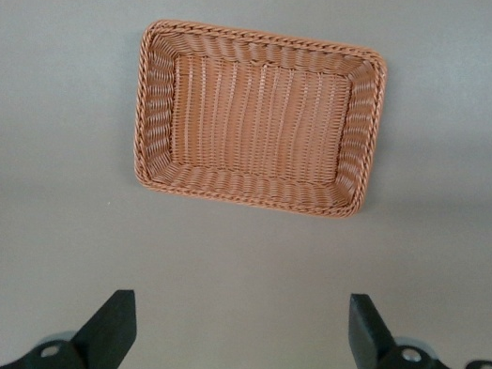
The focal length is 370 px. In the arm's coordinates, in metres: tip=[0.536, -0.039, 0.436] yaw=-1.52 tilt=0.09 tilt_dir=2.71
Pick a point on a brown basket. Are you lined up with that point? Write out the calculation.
Brown basket: pixel (257, 119)
Where the gripper would land: (271, 168)
Gap right in the image ≈ -0.021 m
Gap up in the image ≈ 0.078 m
Image right, in the arm's axes = (cos(yaw), sin(yaw)) = (cos(-1.52), sin(-1.52)) = (0.051, -0.999)
Image up, in the arm's axes = (-sin(yaw), cos(yaw)) = (0.999, 0.051)
Move = gap right × image right + gap up × image up = -0.021 × (0.051, -0.999) + 0.078 × (0.999, 0.051) = (0.077, 0.025) m
Target = tip + move = (0.536, -0.039) + (0.077, 0.025) = (0.613, -0.014) m
Length of the move = √(0.077² + 0.025²) = 0.081 m
Lined up (within 0.02 m)? 0.081 ≥ 0.02, so no
